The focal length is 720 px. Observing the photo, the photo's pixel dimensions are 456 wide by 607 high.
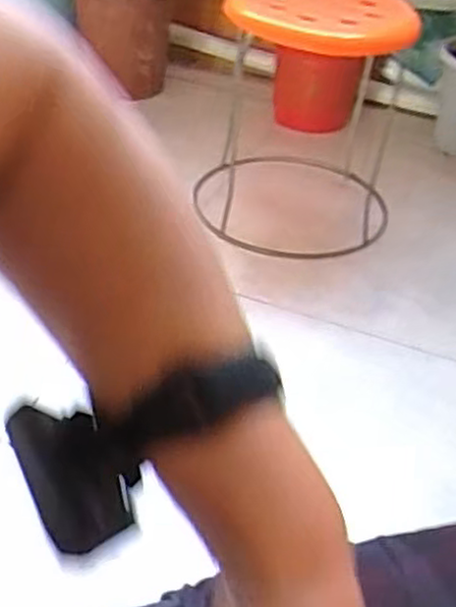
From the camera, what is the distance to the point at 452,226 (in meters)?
1.139

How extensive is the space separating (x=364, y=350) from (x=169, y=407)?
620 mm

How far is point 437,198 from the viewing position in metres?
1.208

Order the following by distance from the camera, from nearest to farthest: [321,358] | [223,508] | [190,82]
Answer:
1. [223,508]
2. [321,358]
3. [190,82]

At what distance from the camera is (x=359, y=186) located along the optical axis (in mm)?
1170

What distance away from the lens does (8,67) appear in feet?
0.834

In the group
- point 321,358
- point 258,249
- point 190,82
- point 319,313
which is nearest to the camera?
point 321,358

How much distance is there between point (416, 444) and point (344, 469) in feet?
0.332

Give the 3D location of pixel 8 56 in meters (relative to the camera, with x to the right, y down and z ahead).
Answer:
(-0.074, -0.082, 0.253)

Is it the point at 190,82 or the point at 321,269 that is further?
the point at 190,82

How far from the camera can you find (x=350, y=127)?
4.192 feet

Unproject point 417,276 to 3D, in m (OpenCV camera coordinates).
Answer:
(0.252, -0.032, 1.006)

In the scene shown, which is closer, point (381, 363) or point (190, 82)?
point (381, 363)

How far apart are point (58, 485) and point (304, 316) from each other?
2.162ft

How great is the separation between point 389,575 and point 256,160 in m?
0.853

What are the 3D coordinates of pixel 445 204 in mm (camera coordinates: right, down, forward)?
(338, -148, 1193)

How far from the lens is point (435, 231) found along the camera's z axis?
3.675 feet

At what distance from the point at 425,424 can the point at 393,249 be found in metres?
0.347

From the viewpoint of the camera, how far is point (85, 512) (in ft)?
0.834

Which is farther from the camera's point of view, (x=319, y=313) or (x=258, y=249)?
(x=258, y=249)

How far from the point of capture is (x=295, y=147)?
1252 mm

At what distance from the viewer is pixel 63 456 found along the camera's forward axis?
0.871 feet

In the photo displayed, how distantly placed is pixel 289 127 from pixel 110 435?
3.630 feet
